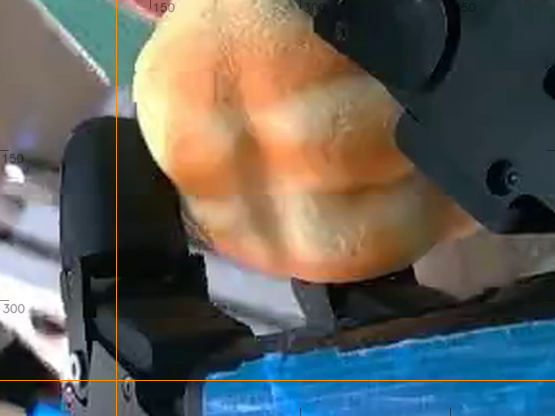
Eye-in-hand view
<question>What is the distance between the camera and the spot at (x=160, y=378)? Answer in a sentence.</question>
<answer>The spot at (x=160, y=378) has a depth from the camera of 12.7 cm.</answer>
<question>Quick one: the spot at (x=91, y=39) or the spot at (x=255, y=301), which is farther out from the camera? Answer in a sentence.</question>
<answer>Depth comparison of the spot at (x=255, y=301) and the spot at (x=91, y=39): the farther is the spot at (x=255, y=301).</answer>
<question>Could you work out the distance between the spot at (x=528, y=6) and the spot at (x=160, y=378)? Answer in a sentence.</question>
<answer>The straight-line distance between the spot at (x=528, y=6) and the spot at (x=160, y=378) is 8.1 cm.</answer>
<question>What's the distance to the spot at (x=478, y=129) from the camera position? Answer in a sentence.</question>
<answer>The spot at (x=478, y=129) appears at a camera distance of 8.7 cm.</answer>
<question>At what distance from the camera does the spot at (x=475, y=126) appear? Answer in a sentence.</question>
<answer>The spot at (x=475, y=126) appears at a camera distance of 8.7 cm.</answer>
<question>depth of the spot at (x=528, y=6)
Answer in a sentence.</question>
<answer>The distance from the camera to the spot at (x=528, y=6) is 8.3 cm.</answer>
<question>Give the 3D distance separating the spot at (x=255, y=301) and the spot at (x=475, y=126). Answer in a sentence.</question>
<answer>From the spot at (x=255, y=301) to the spot at (x=475, y=126) it is 104.1 cm.</answer>
